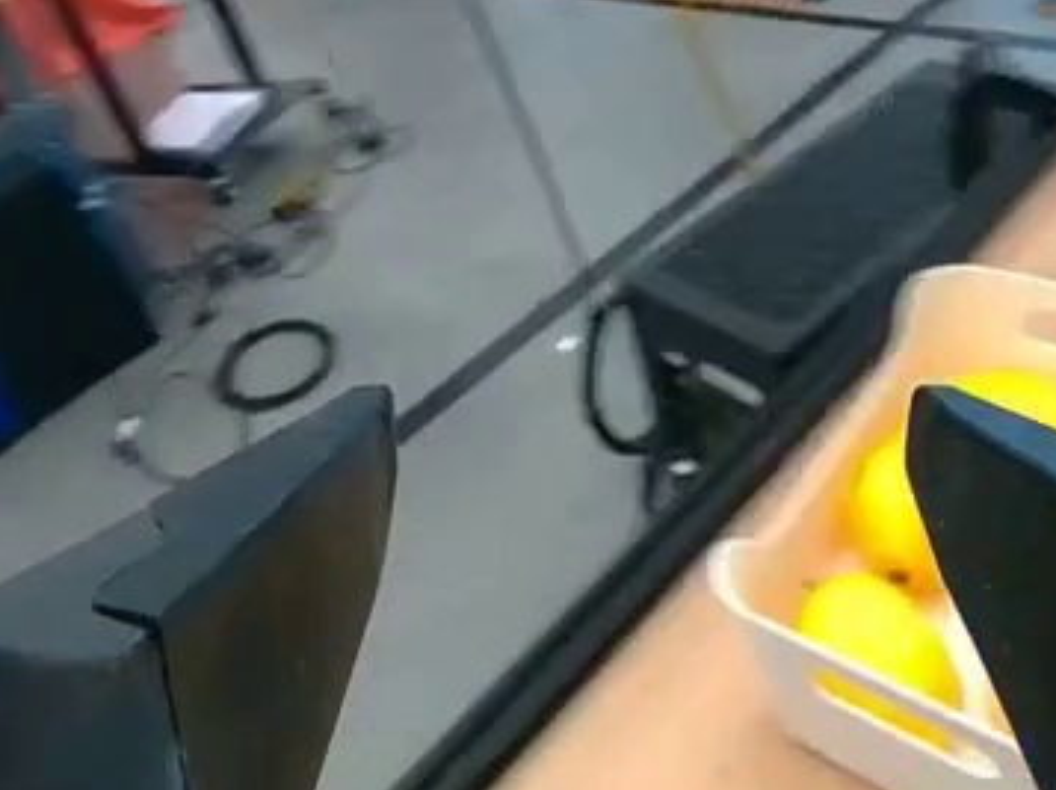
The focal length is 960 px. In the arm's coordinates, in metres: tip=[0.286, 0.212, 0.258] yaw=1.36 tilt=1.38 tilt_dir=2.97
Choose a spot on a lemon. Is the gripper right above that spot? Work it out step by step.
Lemon: pixel (865, 622)
Where the gripper would land: below the picture
Gap right in the picture ≈ 0.041 m
Gap up in the picture ≈ 0.132 m
Picture right, in the arm's axes = (cos(yaw), sin(yaw)) = (cos(1.36), sin(1.36)) = (0.209, 0.978)
Picture up, in the arm's axes = (-sin(yaw), cos(yaw)) = (-0.978, 0.209)
Move = gap right * picture right + gap up * picture up = 0.041 * (0.209, 0.978) + 0.132 * (-0.978, 0.209) = (-0.121, 0.068) m
New position = tip + move = (0.286, 0.212) + (-0.121, 0.068) = (0.165, 0.280) m
Distance to move = sqrt((-0.121)^2 + 0.068^2) = 0.139 m
Lined up (within 0.02 m)? 0.139 >= 0.02, so no
